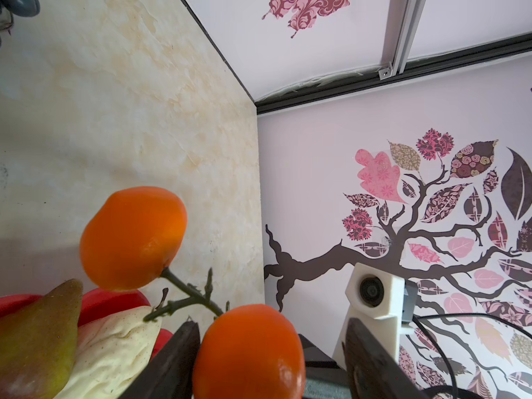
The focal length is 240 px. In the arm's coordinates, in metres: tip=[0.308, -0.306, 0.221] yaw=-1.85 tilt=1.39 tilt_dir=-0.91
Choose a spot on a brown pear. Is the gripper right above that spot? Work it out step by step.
Brown pear: at (10, 371)
Where the gripper would land: (36, 331)
Offset right in the picture ≈ -0.006 m
Offset up in the picture ≈ -0.016 m
Picture right, in the arm's axes = (cos(yaw), sin(yaw)) = (cos(-1.85), sin(-1.85)) = (-0.276, -0.961)
Picture up, in the arm's axes = (-sin(yaw), cos(yaw)) = (0.961, -0.276)
Move = offset right × picture right + offset up × picture up = -0.006 × (-0.276, -0.961) + (-0.016) × (0.961, -0.276) = (-0.014, 0.010) m
New position = tip + move = (0.308, -0.306) + (-0.014, 0.010) = (0.294, -0.296) m
Distance to move = √((-0.014)² + 0.010²) = 0.017 m
Lined up (within 0.02 m)? 0.017 < 0.02, so yes
